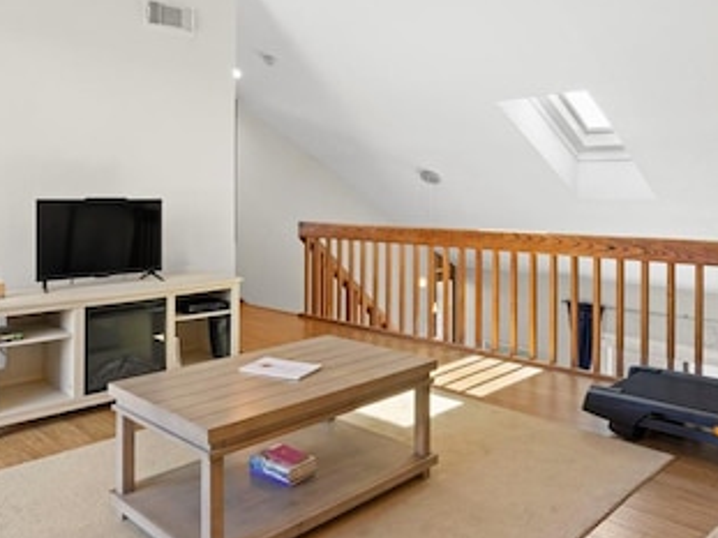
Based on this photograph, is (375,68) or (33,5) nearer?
(33,5)

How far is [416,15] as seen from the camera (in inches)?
173

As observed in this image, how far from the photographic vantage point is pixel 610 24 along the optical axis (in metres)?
3.82

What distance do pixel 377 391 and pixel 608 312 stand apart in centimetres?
487

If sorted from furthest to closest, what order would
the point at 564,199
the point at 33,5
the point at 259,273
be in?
the point at 259,273, the point at 564,199, the point at 33,5

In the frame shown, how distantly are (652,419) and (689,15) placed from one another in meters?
2.16

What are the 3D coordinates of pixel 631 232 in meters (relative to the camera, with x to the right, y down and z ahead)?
(2.28, -0.34, 5.65)

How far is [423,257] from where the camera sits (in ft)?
23.2

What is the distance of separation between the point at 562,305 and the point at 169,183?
180 inches

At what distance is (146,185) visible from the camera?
4086 mm

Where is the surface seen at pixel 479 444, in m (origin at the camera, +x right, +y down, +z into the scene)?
(0.53, 0.78, 3.09)

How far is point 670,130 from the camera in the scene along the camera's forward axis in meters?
4.45

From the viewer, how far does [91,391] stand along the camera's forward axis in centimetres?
342

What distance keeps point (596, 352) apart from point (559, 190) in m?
1.84

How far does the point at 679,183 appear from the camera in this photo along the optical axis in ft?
16.1

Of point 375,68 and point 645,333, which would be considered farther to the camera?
point 375,68

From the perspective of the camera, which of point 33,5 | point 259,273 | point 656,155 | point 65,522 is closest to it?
point 65,522

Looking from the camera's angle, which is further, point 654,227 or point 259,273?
point 259,273

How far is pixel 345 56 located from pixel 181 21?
154 cm

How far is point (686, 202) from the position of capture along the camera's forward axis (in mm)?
5062

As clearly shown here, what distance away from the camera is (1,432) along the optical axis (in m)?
3.11

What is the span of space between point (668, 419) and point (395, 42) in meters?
3.10

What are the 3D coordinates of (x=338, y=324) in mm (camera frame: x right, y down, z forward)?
(-190, 443, 5552)
